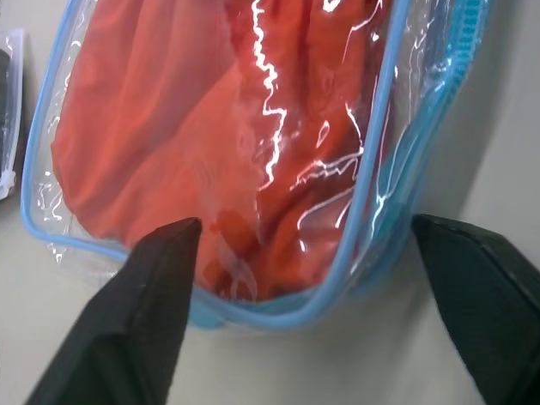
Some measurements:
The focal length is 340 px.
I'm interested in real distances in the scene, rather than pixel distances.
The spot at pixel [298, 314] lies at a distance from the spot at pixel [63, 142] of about 15.2 centimetres.
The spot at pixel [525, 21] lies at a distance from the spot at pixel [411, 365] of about 10.7 centimetres.
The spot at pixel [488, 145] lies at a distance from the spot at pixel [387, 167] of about 3.9 centimetres.
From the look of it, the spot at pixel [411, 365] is 9.9 centimetres from the camera.
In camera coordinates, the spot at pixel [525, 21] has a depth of 9.8 centimetres.
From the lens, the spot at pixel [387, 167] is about 8.4 centimetres away.
